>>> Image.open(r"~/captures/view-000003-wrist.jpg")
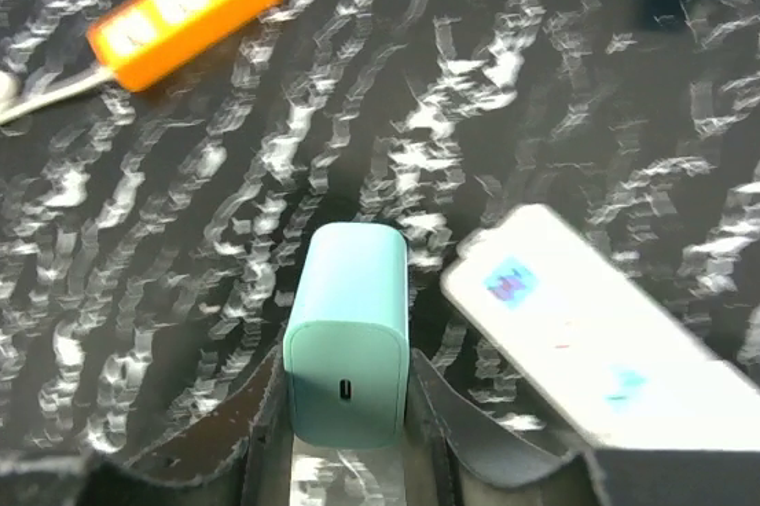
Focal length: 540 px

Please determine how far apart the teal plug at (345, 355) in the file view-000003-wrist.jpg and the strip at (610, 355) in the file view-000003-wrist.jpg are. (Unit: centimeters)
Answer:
26.0 centimeters
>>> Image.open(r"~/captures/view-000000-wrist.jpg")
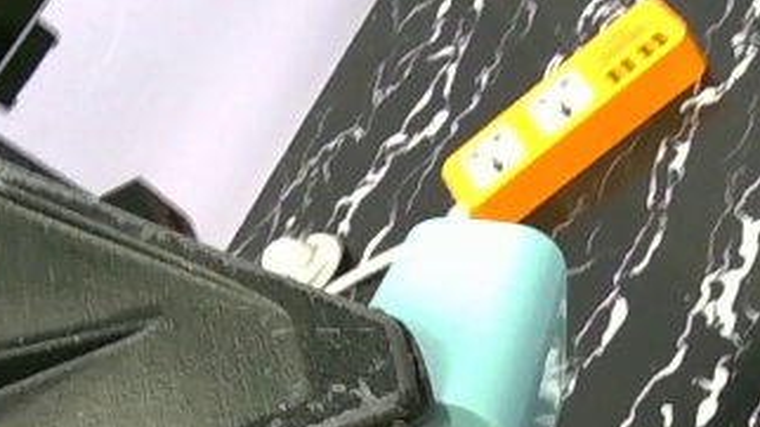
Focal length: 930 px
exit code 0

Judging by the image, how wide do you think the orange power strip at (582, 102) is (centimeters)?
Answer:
5.8 centimeters
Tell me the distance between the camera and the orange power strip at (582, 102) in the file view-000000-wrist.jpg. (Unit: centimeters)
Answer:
51.8 centimeters
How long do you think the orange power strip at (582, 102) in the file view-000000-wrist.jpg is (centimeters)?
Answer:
16.1 centimeters
